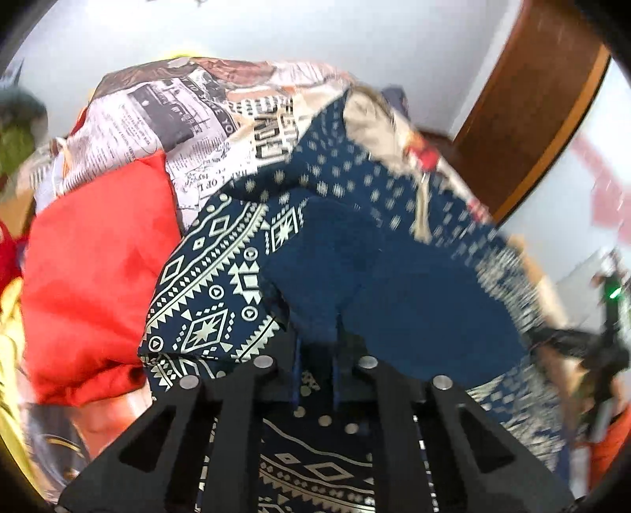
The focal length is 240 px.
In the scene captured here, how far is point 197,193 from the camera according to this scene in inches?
9.79

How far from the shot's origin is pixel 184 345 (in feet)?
0.439

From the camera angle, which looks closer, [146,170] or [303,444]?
[303,444]

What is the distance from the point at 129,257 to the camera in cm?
16.8

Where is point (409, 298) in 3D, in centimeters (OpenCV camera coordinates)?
(8.0, 3.8, 19.4)

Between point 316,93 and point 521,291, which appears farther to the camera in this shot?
point 316,93

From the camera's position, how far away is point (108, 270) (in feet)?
0.521

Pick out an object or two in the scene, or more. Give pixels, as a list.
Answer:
- red garment (99, 284)

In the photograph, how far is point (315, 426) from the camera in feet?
0.416

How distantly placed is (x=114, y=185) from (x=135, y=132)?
0.432 ft

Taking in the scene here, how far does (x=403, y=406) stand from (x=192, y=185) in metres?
0.287

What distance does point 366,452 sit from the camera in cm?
11.6

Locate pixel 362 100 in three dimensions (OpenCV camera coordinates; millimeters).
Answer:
(85, -279, 366)

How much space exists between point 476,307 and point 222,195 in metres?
0.279

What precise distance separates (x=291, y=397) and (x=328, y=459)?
96 mm

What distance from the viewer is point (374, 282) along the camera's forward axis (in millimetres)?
194

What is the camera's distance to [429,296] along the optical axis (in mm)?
201

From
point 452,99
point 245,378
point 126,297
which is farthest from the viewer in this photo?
point 452,99
